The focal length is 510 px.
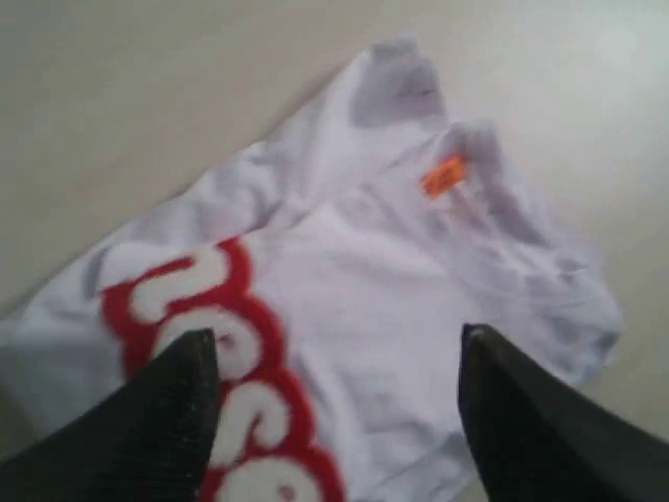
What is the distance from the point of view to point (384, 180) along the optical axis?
33.4 centimetres

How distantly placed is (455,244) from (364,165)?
0.258 ft

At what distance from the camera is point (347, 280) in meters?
0.289

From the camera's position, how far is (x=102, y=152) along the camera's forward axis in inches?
11.47

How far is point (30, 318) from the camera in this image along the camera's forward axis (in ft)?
0.806

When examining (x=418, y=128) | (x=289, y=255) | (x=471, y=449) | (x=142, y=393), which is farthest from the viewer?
(x=418, y=128)

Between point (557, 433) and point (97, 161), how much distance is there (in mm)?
279

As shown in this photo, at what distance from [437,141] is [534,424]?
289mm

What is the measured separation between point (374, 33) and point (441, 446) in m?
0.267

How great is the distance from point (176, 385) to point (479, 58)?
35.4 centimetres

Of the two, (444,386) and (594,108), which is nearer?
(444,386)

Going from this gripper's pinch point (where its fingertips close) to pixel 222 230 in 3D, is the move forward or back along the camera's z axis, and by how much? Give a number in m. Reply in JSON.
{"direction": "forward", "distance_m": 0.154}

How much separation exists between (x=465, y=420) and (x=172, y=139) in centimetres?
24.5

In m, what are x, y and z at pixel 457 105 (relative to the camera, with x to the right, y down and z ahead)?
(0.088, -0.087, 0.365)

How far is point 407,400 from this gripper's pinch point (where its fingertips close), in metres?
0.179

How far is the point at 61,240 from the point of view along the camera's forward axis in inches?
10.85

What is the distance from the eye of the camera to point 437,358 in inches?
11.94

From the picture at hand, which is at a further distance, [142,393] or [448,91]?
[448,91]

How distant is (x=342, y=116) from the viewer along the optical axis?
0.335 meters

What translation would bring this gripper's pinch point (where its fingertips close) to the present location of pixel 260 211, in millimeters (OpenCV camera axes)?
(-40, -40, 156)

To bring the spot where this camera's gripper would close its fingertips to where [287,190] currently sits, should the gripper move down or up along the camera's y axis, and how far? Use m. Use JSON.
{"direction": "up", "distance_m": 0.052}

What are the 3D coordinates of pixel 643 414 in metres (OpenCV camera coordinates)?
(0.209, 0.126, 0.350)

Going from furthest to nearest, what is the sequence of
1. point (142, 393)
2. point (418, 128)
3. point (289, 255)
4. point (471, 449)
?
point (418, 128), point (289, 255), point (471, 449), point (142, 393)

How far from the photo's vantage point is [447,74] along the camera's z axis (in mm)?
370

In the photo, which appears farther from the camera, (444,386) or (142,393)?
(444,386)

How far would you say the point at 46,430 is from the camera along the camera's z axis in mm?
226

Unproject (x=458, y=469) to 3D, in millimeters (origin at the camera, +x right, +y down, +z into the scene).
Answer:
(70, 135, 289)
